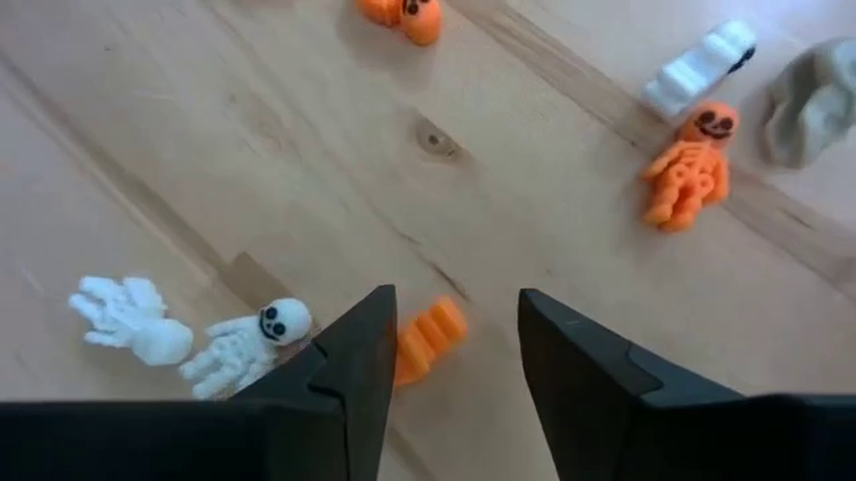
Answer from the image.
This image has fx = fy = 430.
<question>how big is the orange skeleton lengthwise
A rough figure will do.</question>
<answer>About 34mm</answer>
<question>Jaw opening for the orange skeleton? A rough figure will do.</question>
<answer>About 19mm</answer>
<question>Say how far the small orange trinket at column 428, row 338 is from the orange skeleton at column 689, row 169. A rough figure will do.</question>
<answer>About 80mm</answer>
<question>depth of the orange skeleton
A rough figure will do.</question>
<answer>About 109mm</answer>
